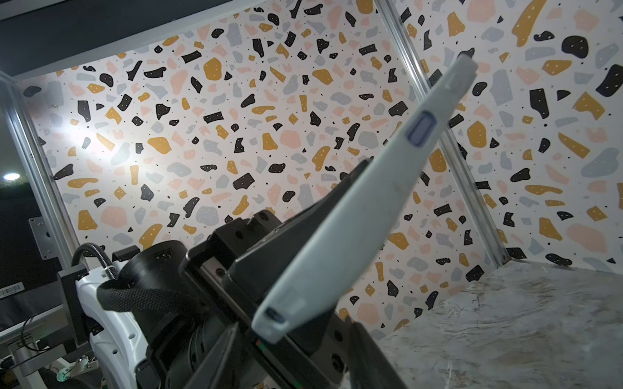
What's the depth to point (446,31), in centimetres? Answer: 63.0cm
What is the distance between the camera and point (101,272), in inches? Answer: 10.6in
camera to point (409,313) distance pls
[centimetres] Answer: 67.8cm
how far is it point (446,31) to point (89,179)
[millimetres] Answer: 962mm
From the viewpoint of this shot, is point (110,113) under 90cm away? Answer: yes
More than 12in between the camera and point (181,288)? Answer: no
